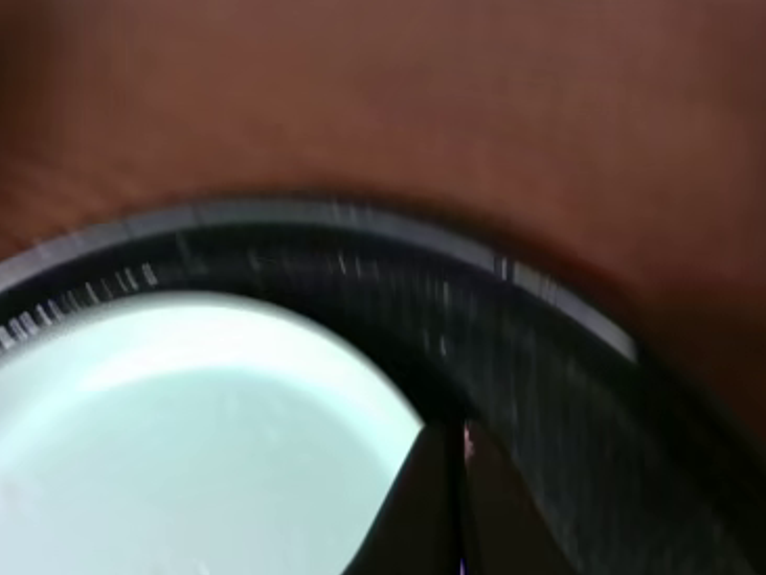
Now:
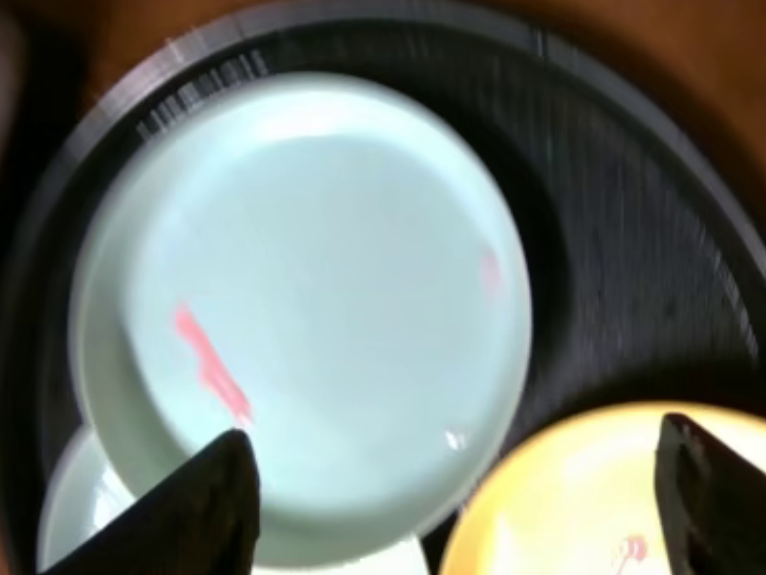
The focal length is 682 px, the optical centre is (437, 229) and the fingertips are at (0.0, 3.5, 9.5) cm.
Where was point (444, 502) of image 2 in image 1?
out of view
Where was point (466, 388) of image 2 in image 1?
out of view
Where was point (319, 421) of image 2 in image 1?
out of view
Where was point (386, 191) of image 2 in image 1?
[270, 449]
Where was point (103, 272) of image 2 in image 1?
out of view
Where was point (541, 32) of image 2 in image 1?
[506, 260]
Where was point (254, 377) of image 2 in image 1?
out of view
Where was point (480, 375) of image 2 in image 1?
out of view
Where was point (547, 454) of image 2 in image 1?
out of view
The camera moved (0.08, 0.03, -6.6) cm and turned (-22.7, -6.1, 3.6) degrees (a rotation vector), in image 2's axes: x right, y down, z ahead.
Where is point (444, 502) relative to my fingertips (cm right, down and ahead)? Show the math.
In image 1: out of view, so can't triangulate
Estimated depth ≈ 25.5 cm
Right of the camera = (x - centre x) * depth / focal length = (444 - 437) * 25.5 / 682 = 0.3 cm
Down from the camera = (y - centre y) * depth / focal length = (502 - 229) * 25.5 / 682 = 10.2 cm
From the fingertips = (right, down, depth) - fingertips = (0.3, 10.2, 25.5) - (0.0, 3.5, 9.5) = (0.3, 6.7, 16.0) cm
Between the fingers? no
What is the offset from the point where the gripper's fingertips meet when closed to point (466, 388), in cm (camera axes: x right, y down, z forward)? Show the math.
In image 1: out of view, so can't triangulate
Estimated depth ≈ 27.2 cm
Right of the camera = (x - centre x) * depth / focal length = (466 - 437) * 27.2 / 682 = 1.2 cm
Down from the camera = (y - centre y) * depth / focal length = (388 - 229) * 27.2 / 682 = 6.3 cm
From the fingertips = (right, down, depth) - fingertips = (1.2, 6.3, 27.2) - (0.0, 3.5, 9.5) = (1.2, 2.8, 17.7) cm
Between the fingers? no
